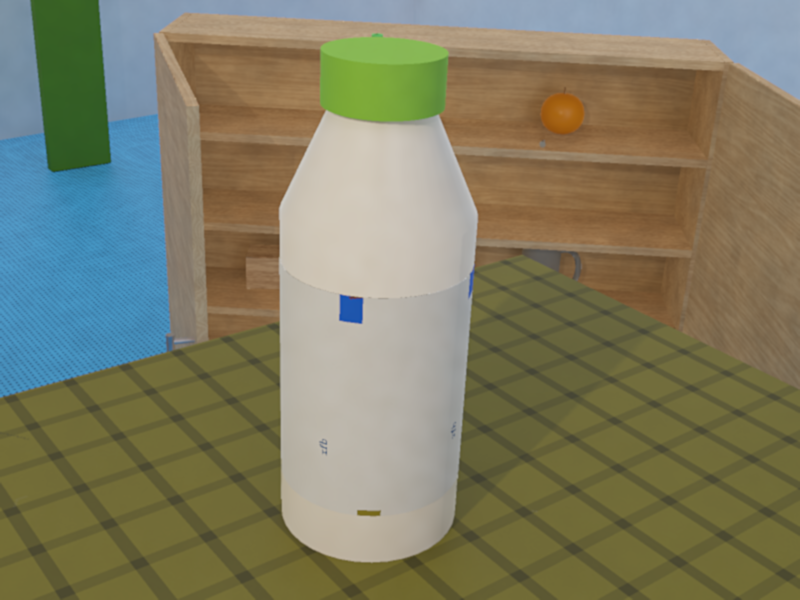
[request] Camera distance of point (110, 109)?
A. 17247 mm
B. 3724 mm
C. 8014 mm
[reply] B
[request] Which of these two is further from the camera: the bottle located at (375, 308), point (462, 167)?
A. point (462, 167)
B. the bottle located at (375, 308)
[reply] A
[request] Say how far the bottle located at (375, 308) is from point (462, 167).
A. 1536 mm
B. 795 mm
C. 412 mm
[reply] A
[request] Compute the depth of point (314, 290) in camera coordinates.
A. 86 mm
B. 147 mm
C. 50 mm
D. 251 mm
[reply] D
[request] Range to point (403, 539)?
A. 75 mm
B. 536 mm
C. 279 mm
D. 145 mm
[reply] C
